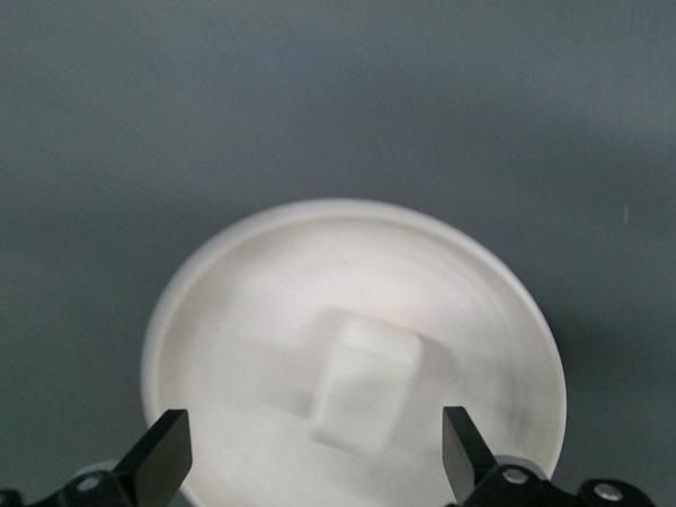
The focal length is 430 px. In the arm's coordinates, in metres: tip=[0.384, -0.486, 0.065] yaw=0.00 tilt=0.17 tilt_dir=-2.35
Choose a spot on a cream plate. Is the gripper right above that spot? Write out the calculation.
Cream plate: pixel (265, 280)
Going straight down, the gripper lands at: (340, 367)
Gap right in the image ≈ -0.036 m
Gap up in the image ≈ 0.047 m
Image right, in the arm's axes = (cos(yaw), sin(yaw)) = (cos(0.00), sin(0.00)) = (1.000, 0.000)
Image up, in the arm's axes = (-sin(yaw), cos(yaw)) = (0.000, 1.000)
Move = gap right × image right + gap up × image up = -0.036 × (1.000, 0.000) + 0.047 × (0.000, 1.000) = (-0.036, 0.047) m
New position = tip + move = (0.384, -0.486) + (-0.036, 0.047) = (0.348, -0.439) m
Distance to move = √((-0.036)² + 0.047²) = 0.059 m
Lined up (within 0.02 m)? 0.059 ≥ 0.02, so no
